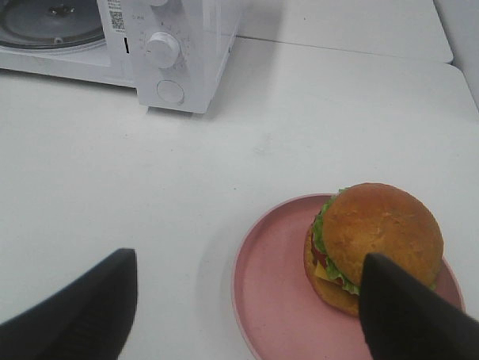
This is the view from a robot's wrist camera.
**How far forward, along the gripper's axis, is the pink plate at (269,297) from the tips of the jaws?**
19.7 centimetres

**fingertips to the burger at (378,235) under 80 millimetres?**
no

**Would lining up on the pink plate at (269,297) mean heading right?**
yes

